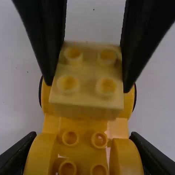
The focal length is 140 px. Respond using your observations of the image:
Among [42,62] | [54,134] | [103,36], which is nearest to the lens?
[42,62]

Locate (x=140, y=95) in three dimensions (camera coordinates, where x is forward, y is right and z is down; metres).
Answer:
(0.116, 0.043, 0.007)

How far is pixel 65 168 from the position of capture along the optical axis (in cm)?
7.4

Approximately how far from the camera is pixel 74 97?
67mm

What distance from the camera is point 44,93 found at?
8.5 cm

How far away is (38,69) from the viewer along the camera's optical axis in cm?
12.0

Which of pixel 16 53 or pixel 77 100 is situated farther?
pixel 16 53

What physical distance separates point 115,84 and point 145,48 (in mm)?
21

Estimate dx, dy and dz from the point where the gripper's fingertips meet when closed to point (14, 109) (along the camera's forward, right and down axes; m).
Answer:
(0.011, -0.051, -0.019)

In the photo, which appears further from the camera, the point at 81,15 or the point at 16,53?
the point at 81,15

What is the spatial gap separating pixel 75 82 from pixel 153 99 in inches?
3.01

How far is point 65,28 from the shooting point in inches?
5.56

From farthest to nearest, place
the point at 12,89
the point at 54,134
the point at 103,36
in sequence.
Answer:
the point at 103,36 > the point at 12,89 > the point at 54,134

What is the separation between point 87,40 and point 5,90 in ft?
0.275

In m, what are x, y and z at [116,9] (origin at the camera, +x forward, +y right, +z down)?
(0.157, 0.031, -0.085)

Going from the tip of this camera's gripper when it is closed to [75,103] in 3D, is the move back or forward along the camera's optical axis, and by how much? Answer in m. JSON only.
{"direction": "back", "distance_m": 0.028}

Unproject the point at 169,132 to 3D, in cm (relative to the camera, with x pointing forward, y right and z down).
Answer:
(10.6, 6.0, 3.3)

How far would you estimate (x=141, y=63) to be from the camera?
60 millimetres

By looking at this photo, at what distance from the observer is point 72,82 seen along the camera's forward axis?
0.069m

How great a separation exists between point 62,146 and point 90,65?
0.048 meters

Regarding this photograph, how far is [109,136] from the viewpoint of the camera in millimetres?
85

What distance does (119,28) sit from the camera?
0.146 m

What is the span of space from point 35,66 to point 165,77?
11.2 centimetres

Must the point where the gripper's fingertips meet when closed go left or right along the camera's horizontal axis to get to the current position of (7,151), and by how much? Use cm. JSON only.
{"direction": "left", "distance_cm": 3.4}

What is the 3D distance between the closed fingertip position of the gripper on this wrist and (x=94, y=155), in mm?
17

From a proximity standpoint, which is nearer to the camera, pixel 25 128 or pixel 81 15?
pixel 25 128

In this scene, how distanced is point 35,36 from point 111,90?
0.041 metres
